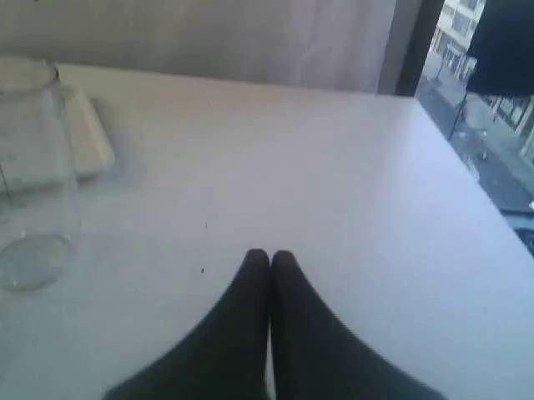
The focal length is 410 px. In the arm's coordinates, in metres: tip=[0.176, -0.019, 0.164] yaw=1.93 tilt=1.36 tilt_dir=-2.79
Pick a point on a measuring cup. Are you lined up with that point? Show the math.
Measuring cup: at (29, 174)
Going straight down, the gripper lands: below the image
Error right in the image ~ -0.151 m
Error up in the image ~ 0.150 m
Image right, in the arm's axes = (cos(yaw), sin(yaw)) = (cos(1.93), sin(1.93)) = (-0.352, 0.936)
Image up, in the arm's axes = (-sin(yaw), cos(yaw)) = (-0.936, -0.352)
Move = error right * image right + error up * image up = -0.151 * (-0.352, 0.936) + 0.150 * (-0.936, -0.352) = (-0.087, -0.194) m
New position = tip + move = (0.176, -0.019) + (-0.087, -0.194) = (0.089, -0.213) m
Length of the move = sqrt((-0.087)**2 + (-0.194)**2) = 0.213 m
Lined up (within 0.02 m)? 0.213 >= 0.02, so no
